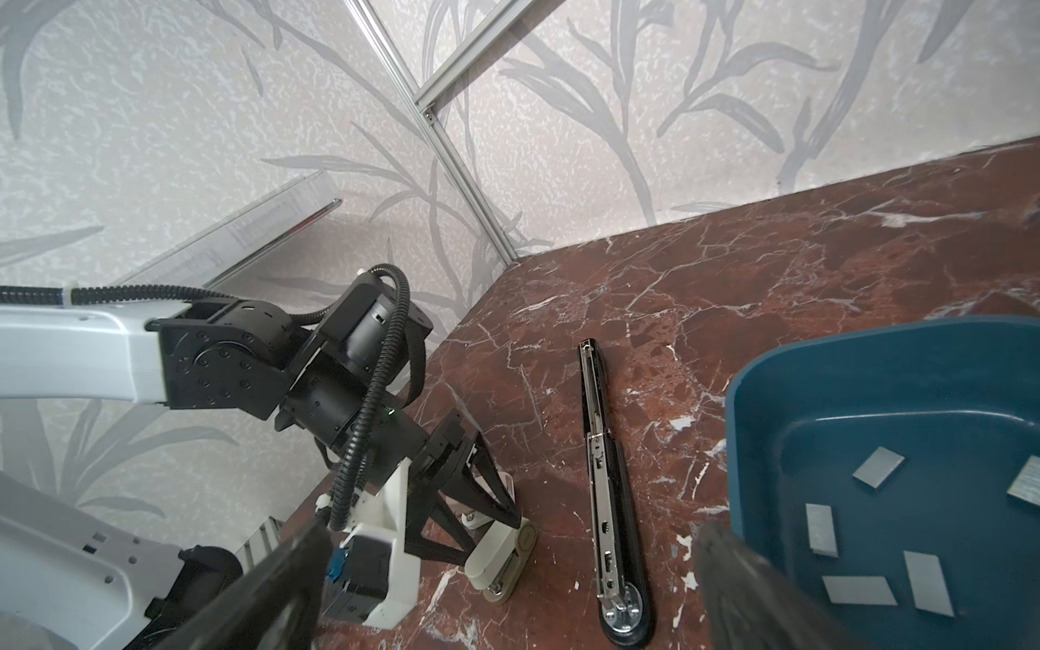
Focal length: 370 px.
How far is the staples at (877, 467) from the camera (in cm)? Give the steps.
Actual size ≈ 2.7 cm
Edge pixels: (863, 482), (893, 451)
Size in the image = √((893 − 863)² + (482 − 451)²) = 43 px
Distance from the camera = focal length × actual size / size in the image = 370 × 2.7 / 43 = 23.2 cm
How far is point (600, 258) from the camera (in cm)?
66.8
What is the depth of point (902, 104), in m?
0.41
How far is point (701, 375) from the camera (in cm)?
36.3
